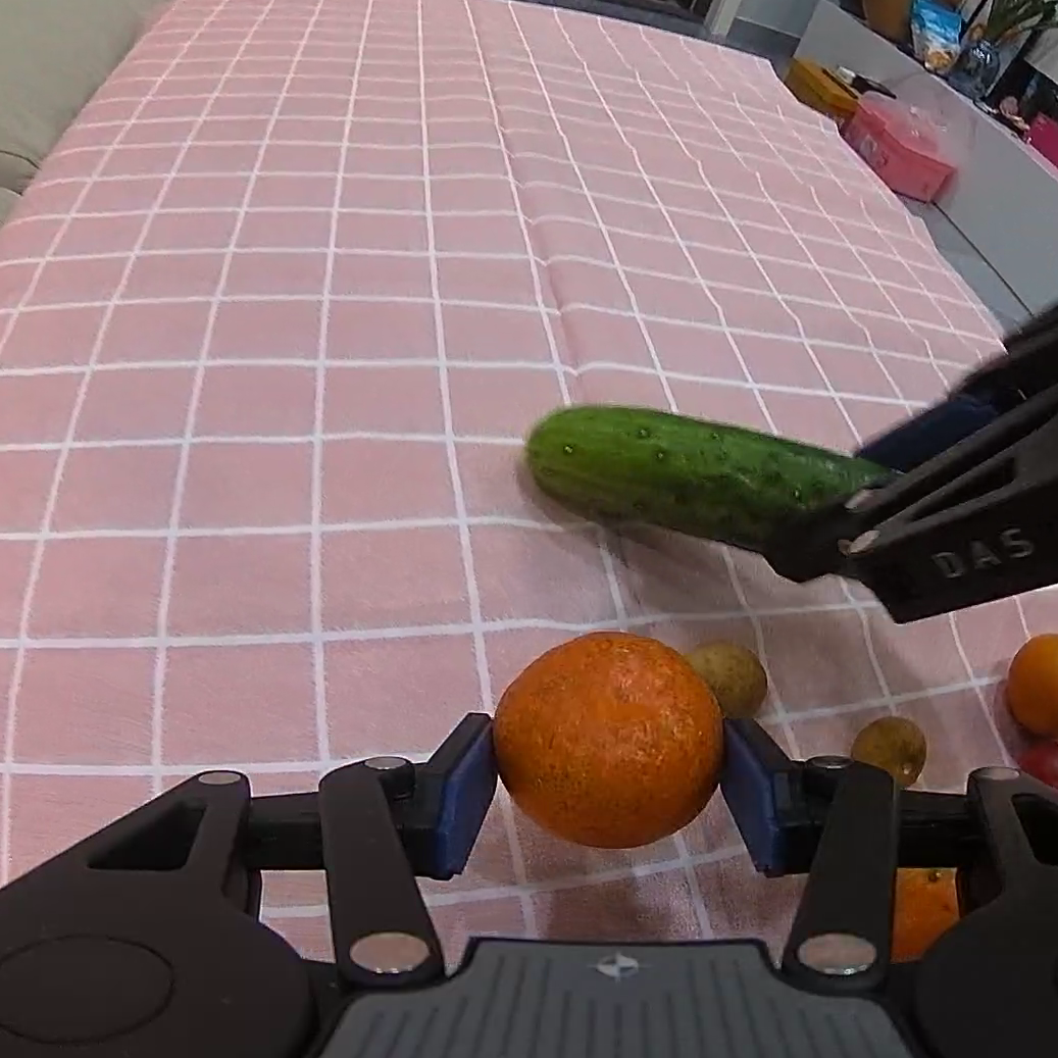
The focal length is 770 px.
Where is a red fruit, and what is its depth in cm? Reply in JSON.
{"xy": [1051, 760], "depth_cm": 23.5}
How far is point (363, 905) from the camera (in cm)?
6.8
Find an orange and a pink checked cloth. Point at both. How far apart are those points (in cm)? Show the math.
Orange: pixel (609, 737), depth ≈ 13.1 cm
Pink checked cloth: pixel (206, 502), depth ≈ 21.9 cm
Difference across the image ≈ 13.8 cm
Depth difference = 21.9 − 13.1 = 8.8 cm
Distance = √(difference across the image² + depth difference²) = √(13.8² + 8.8²) = 16.4 cm
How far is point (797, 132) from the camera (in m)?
0.589
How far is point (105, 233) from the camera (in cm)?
27.7
